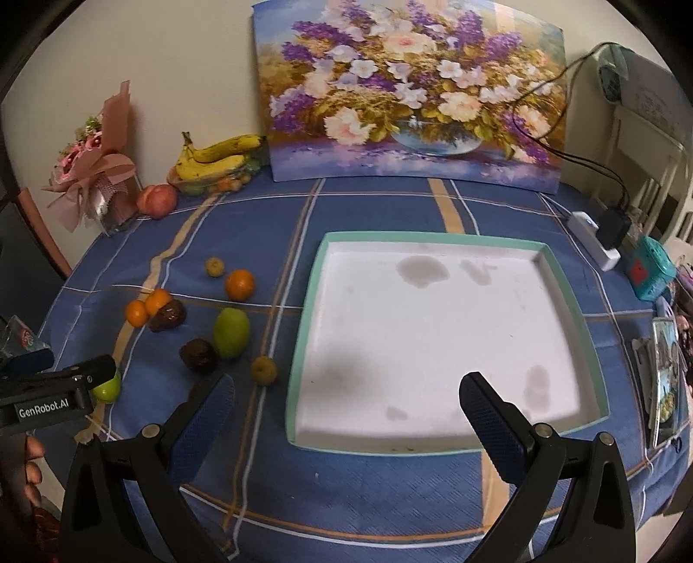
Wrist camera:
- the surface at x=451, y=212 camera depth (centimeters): 36
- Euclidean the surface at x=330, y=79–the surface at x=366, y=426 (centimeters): 50
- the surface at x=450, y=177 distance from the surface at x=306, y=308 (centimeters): 38
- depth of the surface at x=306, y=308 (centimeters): 24
